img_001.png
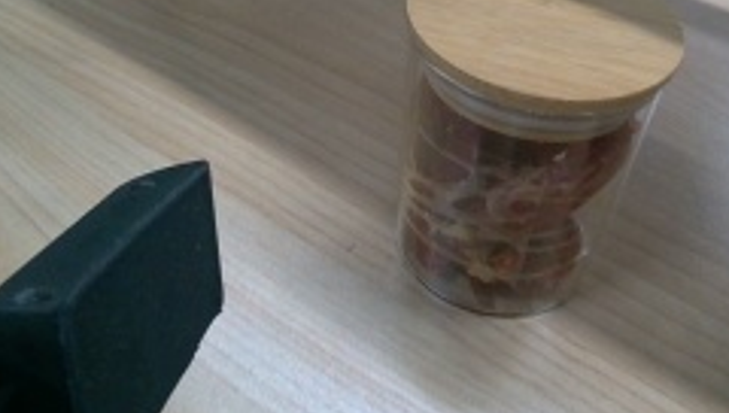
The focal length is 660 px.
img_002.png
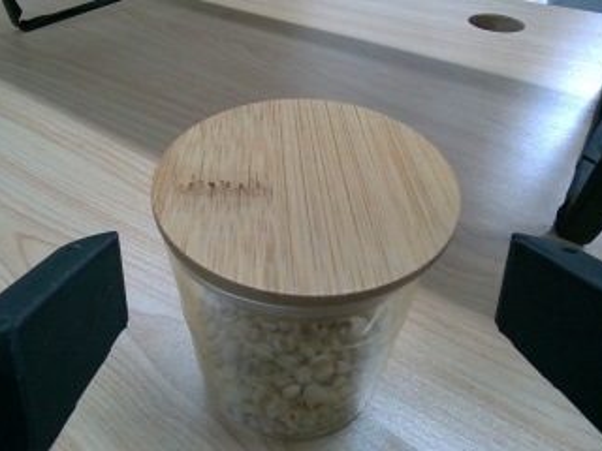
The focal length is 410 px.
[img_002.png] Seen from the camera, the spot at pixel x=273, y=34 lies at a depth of 363 mm.
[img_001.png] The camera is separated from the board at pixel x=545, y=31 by 149 mm.
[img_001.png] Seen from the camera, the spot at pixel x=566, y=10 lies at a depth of 155 mm.
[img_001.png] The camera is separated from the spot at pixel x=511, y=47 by 144 mm.
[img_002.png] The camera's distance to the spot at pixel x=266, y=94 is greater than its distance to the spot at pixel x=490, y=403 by 143 mm.
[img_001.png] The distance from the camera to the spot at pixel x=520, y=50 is 144 mm.
